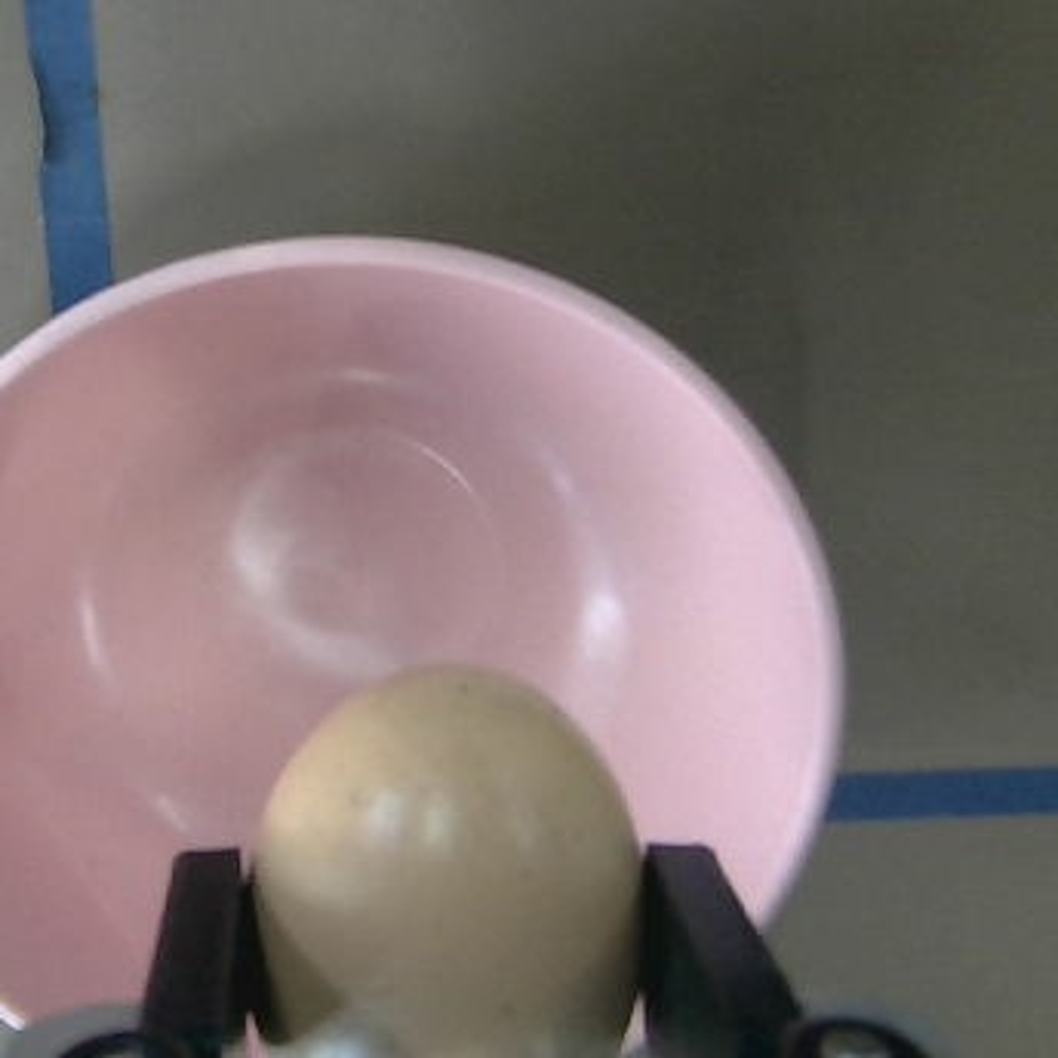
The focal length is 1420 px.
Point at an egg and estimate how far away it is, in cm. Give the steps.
Pixel: (447, 856)
Opposite edges: (259, 910), (638, 910)
Size in pixels = 638 − 259 = 379 px
Real size ≈ 3.9 cm
Distance from the camera = focal length × real size / size in pixels = 1420 × 3.9 / 379 = 14.6 cm
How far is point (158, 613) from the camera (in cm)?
24.1
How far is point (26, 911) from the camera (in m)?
0.215
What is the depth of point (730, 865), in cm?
20.7
